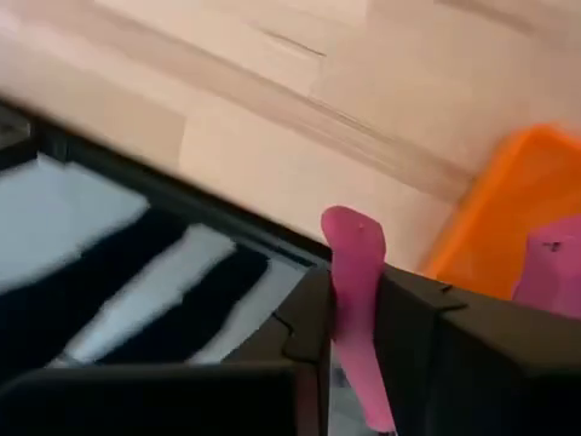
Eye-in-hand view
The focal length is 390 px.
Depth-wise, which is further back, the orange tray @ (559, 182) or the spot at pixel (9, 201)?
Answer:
the spot at pixel (9, 201)
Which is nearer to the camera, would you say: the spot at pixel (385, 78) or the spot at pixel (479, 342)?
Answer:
the spot at pixel (479, 342)
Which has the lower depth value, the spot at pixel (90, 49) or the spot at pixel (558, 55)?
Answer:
the spot at pixel (558, 55)
